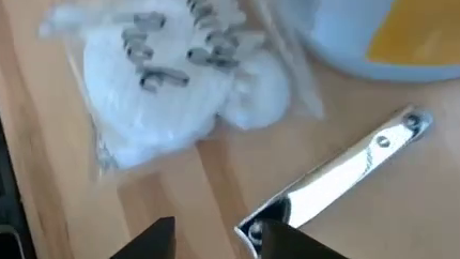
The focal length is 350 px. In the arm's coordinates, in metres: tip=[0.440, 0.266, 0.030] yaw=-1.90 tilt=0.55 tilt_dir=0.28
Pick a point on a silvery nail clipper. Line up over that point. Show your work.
Silvery nail clipper: at (337, 178)
Where the gripper would land: (240, 222)
Gap right in the picture ≈ 0.038 m
Gap up in the picture ≈ 0.018 m
Picture right, in the arm's axes = (cos(yaw), sin(yaw)) = (cos(-1.90), sin(-1.90)) = (-0.323, -0.946)
Picture up, in the arm's axes = (-sin(yaw), cos(yaw)) = (0.946, -0.323)
Move = gap right × picture right + gap up × picture up = 0.038 × (-0.323, -0.946) + 0.018 × (0.946, -0.323) = (0.005, -0.042) m
Target = tip + move = (0.440, 0.266) + (0.005, -0.042) = (0.445, 0.224) m
Length of the move = √(0.005² + (-0.042)²) = 0.042 m
Lined up already (within 0.02 m)? 0.042 ≥ 0.02, so no
